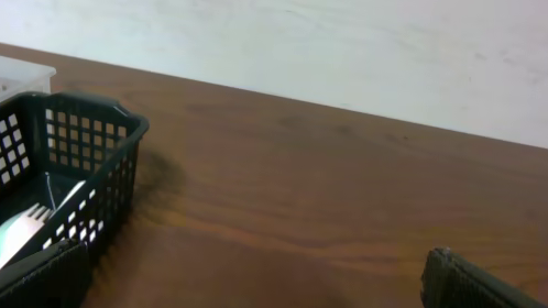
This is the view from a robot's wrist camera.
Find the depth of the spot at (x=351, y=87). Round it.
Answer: Its depth is about 24 in.
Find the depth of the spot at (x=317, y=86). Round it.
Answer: Its depth is about 24 in.
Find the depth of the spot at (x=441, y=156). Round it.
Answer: Its depth is about 21 in.
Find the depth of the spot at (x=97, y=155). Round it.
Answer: Its depth is about 13 in.
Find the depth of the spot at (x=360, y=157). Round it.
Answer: Its depth is about 19 in.
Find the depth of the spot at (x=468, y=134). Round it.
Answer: Its depth is about 25 in.
